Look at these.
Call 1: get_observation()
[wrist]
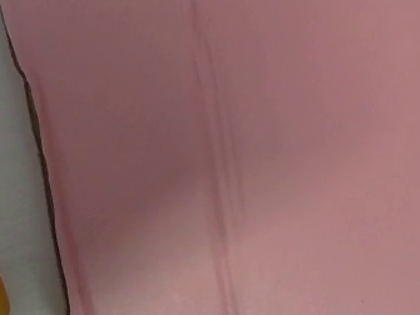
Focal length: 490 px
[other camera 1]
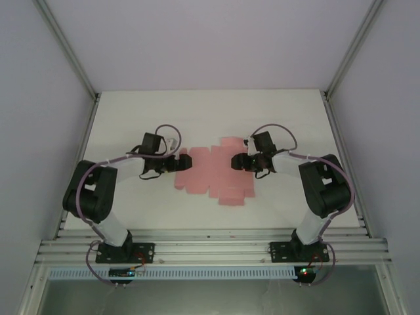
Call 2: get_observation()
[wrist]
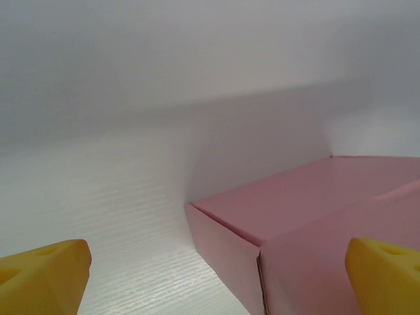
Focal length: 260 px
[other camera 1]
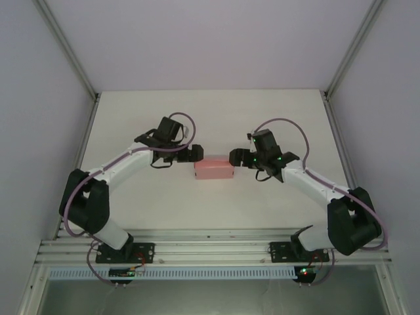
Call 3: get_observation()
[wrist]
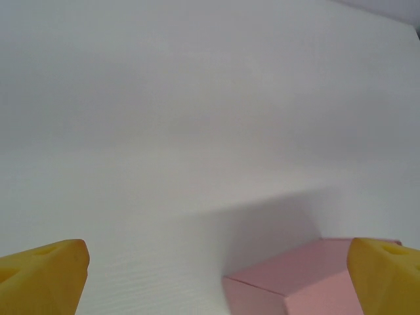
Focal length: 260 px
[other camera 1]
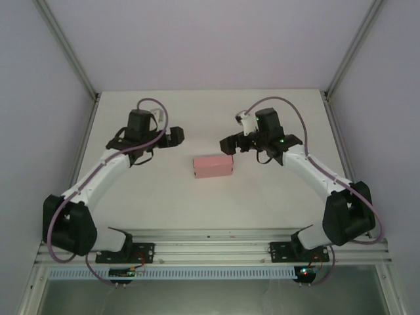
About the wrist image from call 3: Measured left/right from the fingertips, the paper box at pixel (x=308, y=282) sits 7.7 centimeters to the right.
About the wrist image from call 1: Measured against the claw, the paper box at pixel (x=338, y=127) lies right.
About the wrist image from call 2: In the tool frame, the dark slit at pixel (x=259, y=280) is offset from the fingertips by 2.0 centimeters to the right, 2.3 centimeters down and 0.7 centimeters forward.
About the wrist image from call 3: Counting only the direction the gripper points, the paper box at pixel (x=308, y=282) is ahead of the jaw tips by 7.0 centimeters.
